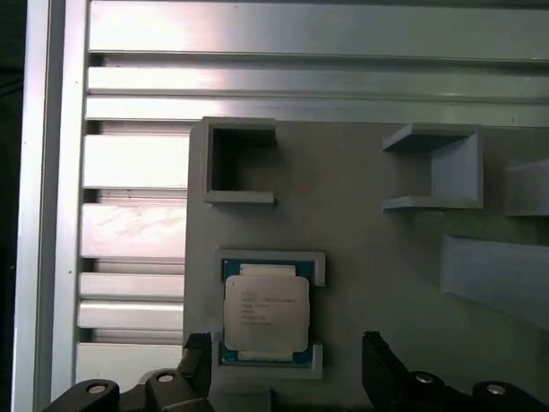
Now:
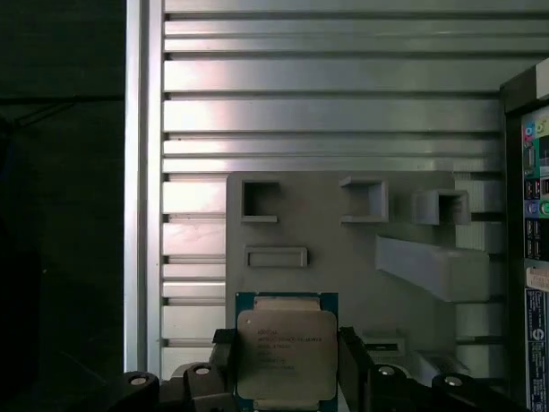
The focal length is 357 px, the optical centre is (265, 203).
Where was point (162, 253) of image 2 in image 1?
[81, 254]
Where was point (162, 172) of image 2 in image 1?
[85, 119]
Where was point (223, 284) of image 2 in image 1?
[180, 309]
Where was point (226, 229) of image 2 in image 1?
[186, 215]
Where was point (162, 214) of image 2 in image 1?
[83, 189]
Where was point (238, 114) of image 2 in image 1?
[215, 25]
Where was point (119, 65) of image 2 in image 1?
hidden
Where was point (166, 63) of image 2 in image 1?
out of view
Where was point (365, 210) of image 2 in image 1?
[426, 191]
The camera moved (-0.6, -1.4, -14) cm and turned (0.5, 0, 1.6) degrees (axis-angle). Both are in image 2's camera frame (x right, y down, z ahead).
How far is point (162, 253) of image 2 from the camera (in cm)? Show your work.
In image 1: (81, 254)
Lens distortion: small
Corrected for the turn = (81, 254) rotated by (-0.5, 0, -1.6) degrees = (82, 262)
Disparity in x = 82 − 162 = -80 px
Pixels from centre = 82 − 265 = -183 px
Depth = (focal length × move right − pixels from centre × move ahead) ÷ disparity = (357 × (-0.6) − (-183) × (-14)) ÷ (-80) = (-214.2 − 2562) ÷ (-80) = -2776.2 ÷ (-80) = 34.7 cm
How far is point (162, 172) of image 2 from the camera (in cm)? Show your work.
In image 1: (85, 119)
Lens distortion: small
Corrected for the turn = (85, 119) rotated by (-0.5, 0, -1.6) degrees = (83, 127)
Disparity in x = 83 − 162 = -79 px
Pixels from centre = 83 − 265 = -182 px
Depth = (focal length × move right − pixels from centre × move ahead) ÷ disparity = (357 × (-0.6) − (-182) × (-14)) ÷ (-79) = (-214.2 − 2548) ÷ (-79) = -2762.2 ÷ (-79) = 35.0 cm
